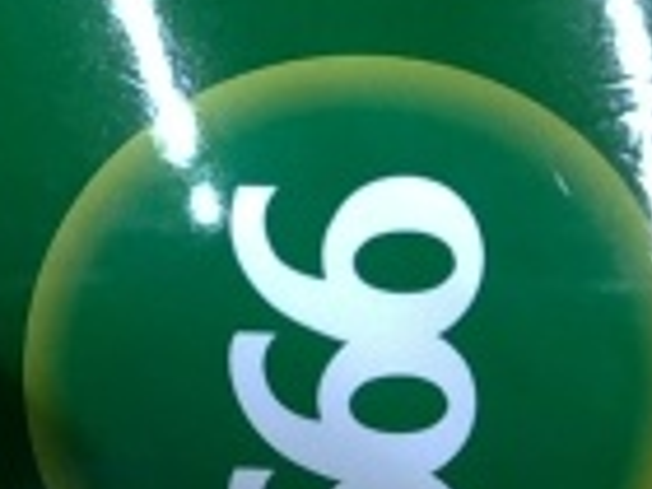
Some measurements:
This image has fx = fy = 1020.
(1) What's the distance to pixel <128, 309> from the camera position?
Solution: The z-distance from the camera to pixel <128, 309> is 0.074 m.
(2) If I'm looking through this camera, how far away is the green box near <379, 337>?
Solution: The distance from the camera to the green box near <379, 337> is 0.074 m.
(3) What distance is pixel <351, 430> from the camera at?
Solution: From the look of it, pixel <351, 430> is 0.076 m from the camera.
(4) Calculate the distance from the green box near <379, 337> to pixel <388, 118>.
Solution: The real-world distance between the green box near <379, 337> and pixel <388, 118> is approximately 0.016 m.
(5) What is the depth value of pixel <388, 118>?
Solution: From the viewpoint of this photo, pixel <388, 118> is 0.071 m away.
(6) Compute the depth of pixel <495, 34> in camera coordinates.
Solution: Pixel <495, 34> appears at a camera distance of 0.071 m.
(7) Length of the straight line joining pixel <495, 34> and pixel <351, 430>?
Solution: Between pixel <495, 34> and pixel <351, 430>, the distance is 0.030 m.
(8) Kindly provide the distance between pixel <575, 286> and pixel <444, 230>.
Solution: Going straight from pixel <575, 286> to pixel <444, 230> covers 0.010 m.
